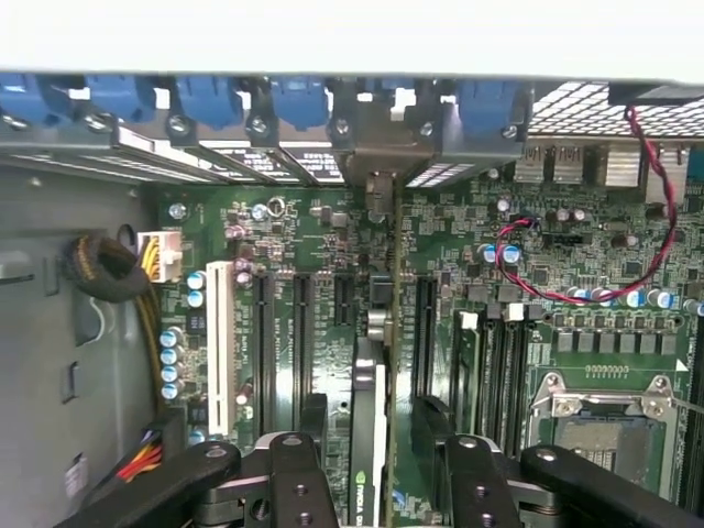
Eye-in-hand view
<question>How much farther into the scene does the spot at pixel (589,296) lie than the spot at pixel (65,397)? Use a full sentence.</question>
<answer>Relative to the camera, the spot at pixel (589,296) is deeper than the spot at pixel (65,397) by 0.048 meters.</answer>
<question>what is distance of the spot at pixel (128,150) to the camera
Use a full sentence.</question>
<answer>From where the picture was taken, the spot at pixel (128,150) is about 0.116 meters away.</answer>
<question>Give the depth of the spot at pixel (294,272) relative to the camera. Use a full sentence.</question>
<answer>Measured from the camera, the spot at pixel (294,272) is 0.220 meters away.</answer>
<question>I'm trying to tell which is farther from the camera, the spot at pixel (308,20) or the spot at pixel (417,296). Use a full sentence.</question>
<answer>Of the pair the spot at pixel (308,20) and the spot at pixel (417,296), the one farther out is the spot at pixel (417,296).</answer>
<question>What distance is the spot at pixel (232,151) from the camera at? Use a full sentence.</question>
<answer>The spot at pixel (232,151) lies at roughly 0.122 meters from the camera.</answer>
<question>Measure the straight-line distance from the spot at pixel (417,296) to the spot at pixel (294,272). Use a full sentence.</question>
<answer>The segment joining the spot at pixel (417,296) and the spot at pixel (294,272) has a length of 0.063 meters.</answer>
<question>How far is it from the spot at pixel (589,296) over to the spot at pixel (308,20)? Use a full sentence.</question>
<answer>Going straight from the spot at pixel (589,296) to the spot at pixel (308,20) covers 0.200 meters.</answer>
